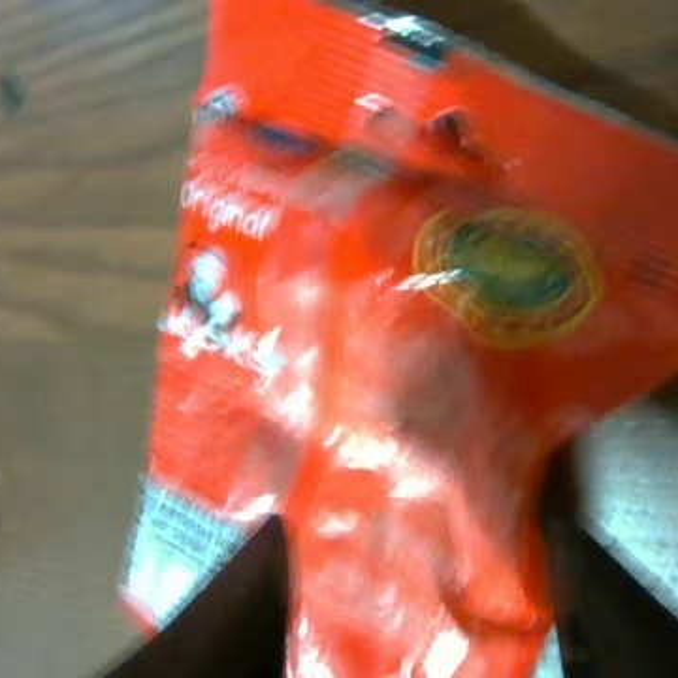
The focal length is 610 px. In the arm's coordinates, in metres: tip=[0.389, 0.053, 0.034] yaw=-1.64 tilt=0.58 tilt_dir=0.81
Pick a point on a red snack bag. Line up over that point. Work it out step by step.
Red snack bag: pixel (452, 283)
Spot straight below the gripper: (421, 544)
Error right in the picture ≈ 0.005 m
Error up in the picture ≈ 0.043 m
Picture right, in the arm's axes = (cos(yaw), sin(yaw)) = (cos(-1.64), sin(-1.64)) = (-0.069, -0.998)
Picture up, in the arm's axes = (-sin(yaw), cos(yaw)) = (0.998, -0.069)
Move = error right · picture right + error up · picture up = 0.005 · (-0.069, -0.998) + 0.043 · (0.998, -0.069) = (0.043, -0.008) m
Goal = tip + move = (0.389, 0.053) + (0.043, -0.008) = (0.432, 0.045) m
Length of the move = √(0.043² + (-0.008)²) = 0.044 m
Lined up before the move (within 0.02 m)? 0.044 ≥ 0.02, so no
